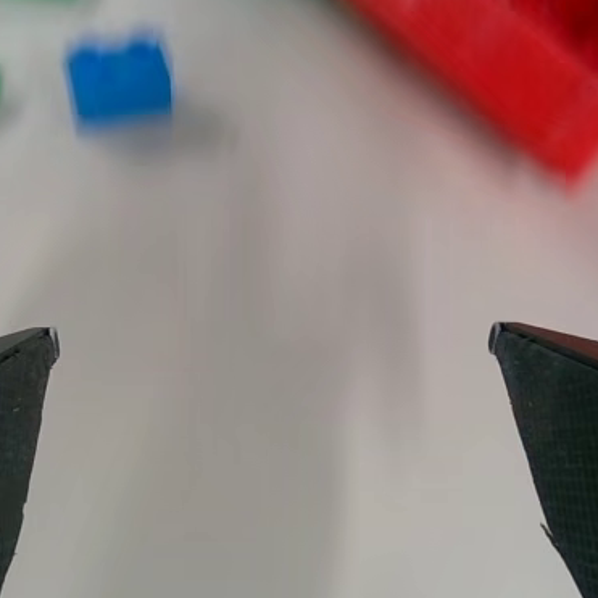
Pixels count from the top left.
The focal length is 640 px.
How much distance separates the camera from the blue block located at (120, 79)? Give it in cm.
About 20.2 cm.
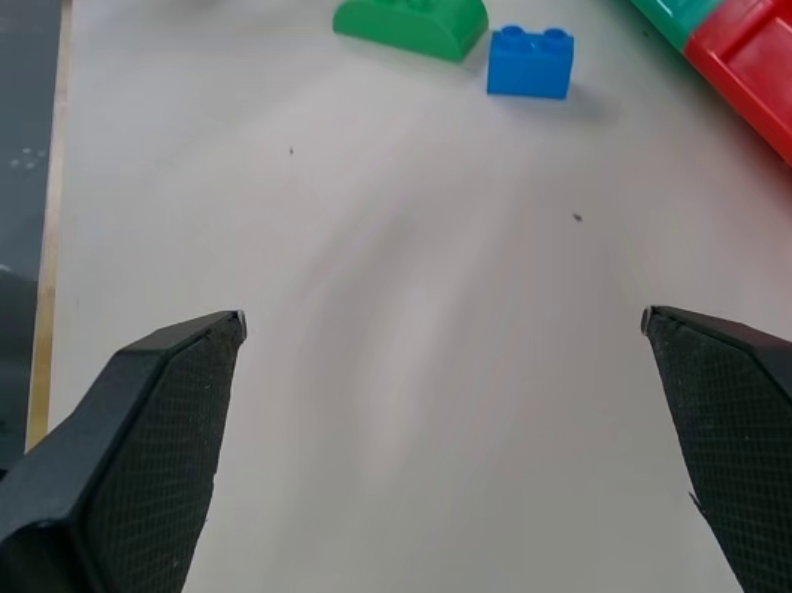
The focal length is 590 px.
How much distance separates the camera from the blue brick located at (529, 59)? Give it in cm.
About 22.4 cm.
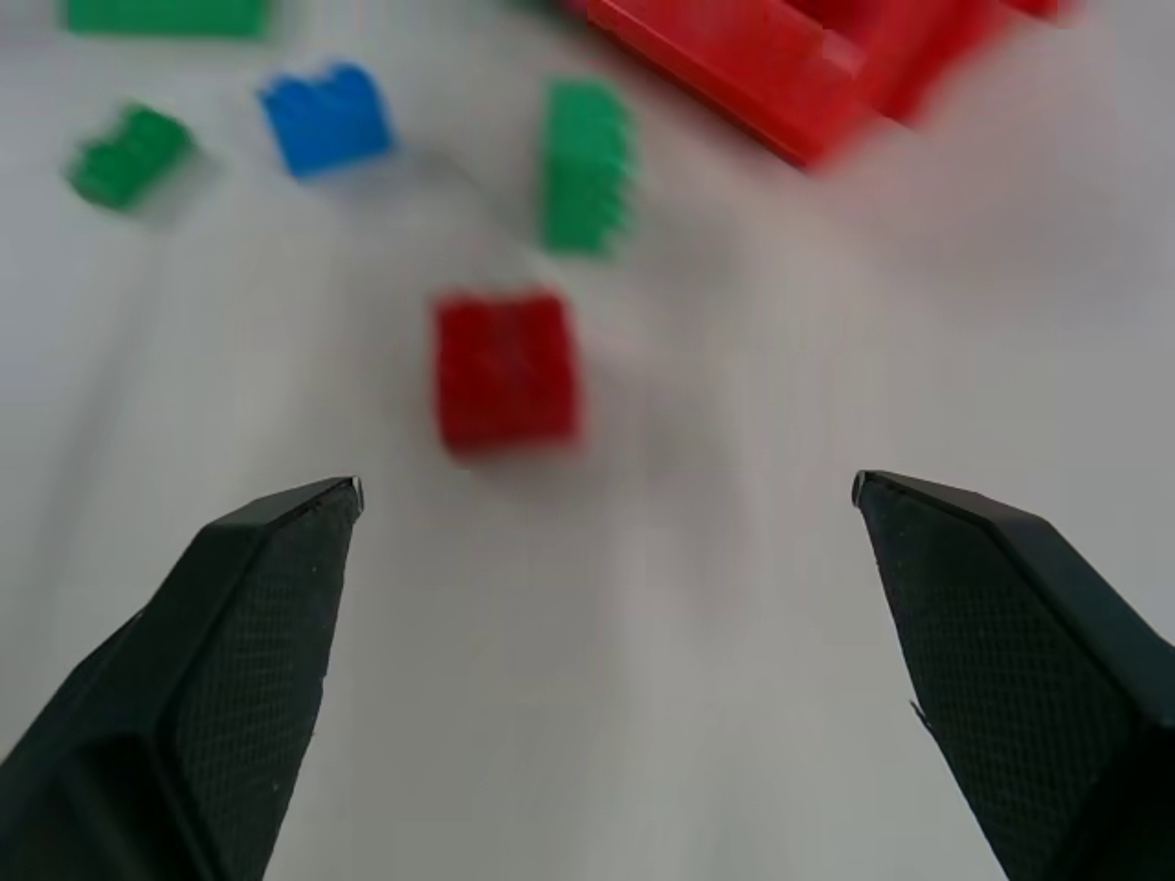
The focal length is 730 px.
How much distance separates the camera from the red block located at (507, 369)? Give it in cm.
About 17.6 cm.
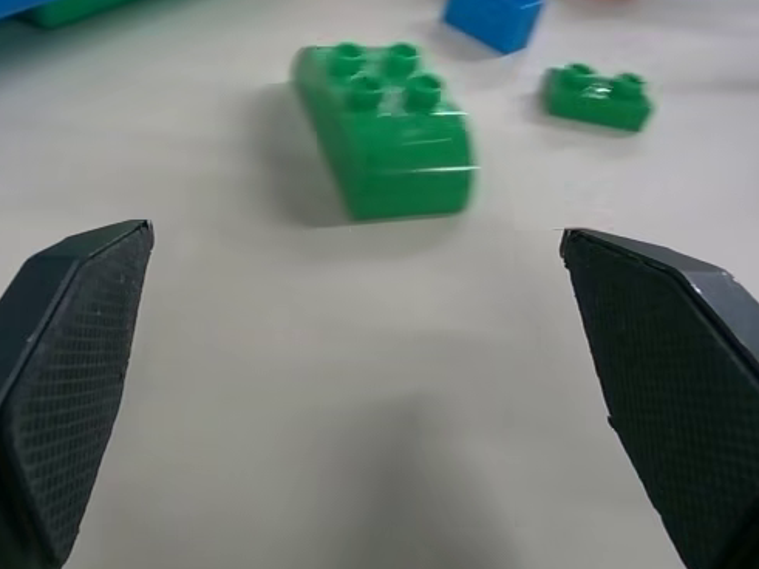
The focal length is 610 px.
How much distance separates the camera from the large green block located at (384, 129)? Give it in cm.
About 14.7 cm.
